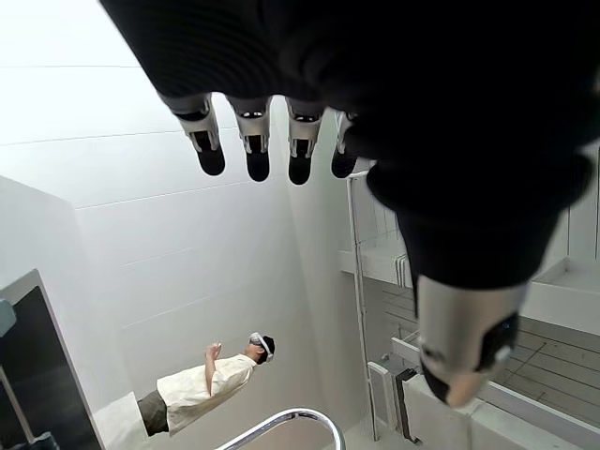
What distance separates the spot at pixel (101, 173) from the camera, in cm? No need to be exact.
212 cm

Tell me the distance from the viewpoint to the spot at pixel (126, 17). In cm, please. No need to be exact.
7 cm

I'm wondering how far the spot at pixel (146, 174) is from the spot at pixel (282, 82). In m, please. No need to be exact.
2.49 m

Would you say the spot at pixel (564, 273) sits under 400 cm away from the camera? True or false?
True

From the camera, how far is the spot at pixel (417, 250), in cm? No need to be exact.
7 cm

